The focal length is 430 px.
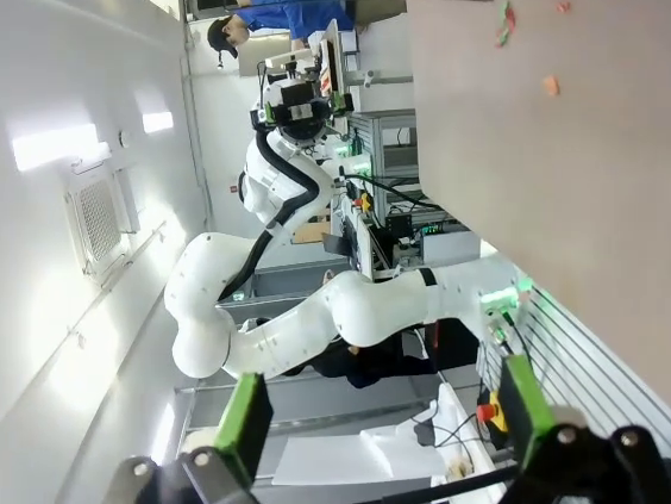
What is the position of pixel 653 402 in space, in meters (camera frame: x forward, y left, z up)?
(0.428, -0.414, -0.193)

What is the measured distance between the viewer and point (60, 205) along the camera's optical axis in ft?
7.44

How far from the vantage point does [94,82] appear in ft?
9.07

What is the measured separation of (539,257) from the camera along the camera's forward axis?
1.675 feet

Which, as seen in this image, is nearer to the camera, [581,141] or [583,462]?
[583,462]

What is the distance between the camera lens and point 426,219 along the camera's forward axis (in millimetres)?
2262

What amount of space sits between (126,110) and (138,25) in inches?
41.92

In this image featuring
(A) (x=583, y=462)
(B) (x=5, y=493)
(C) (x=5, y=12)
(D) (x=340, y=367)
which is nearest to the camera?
(A) (x=583, y=462)

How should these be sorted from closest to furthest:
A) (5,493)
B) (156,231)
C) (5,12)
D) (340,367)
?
(5,493) < (5,12) < (340,367) < (156,231)

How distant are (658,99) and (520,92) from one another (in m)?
0.24

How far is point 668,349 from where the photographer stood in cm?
29.1

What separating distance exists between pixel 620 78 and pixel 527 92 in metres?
0.17

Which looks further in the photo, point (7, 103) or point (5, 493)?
point (7, 103)

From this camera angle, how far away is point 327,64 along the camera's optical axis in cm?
208.6

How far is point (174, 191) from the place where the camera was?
14.761ft

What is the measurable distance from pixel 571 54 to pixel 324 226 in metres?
2.69

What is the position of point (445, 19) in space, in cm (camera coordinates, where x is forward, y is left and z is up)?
(65.1, -19.0, 39.5)

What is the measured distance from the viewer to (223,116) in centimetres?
554.3

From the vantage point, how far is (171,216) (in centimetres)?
434.6

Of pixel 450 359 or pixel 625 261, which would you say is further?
pixel 450 359

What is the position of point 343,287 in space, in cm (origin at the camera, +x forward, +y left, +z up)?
(81.2, -1.5, -6.7)

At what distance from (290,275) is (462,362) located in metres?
3.09

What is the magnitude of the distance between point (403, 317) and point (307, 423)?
3.27 metres
